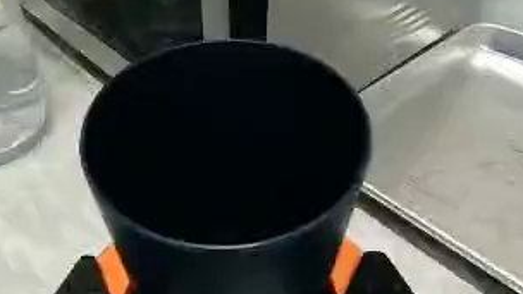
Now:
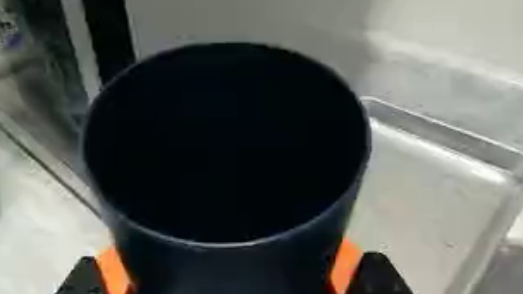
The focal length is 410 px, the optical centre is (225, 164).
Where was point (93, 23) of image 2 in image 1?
out of view
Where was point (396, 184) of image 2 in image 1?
out of view
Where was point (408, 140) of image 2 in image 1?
out of view
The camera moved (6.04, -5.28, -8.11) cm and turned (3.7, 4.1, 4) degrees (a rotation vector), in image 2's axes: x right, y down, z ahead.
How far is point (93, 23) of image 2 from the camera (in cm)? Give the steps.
Same point in image 1: out of view, so can't triangulate
Depth: about 23.9 cm
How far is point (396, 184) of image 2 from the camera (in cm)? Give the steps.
Same point in image 1: out of view, so can't triangulate
Depth: about 47.2 cm
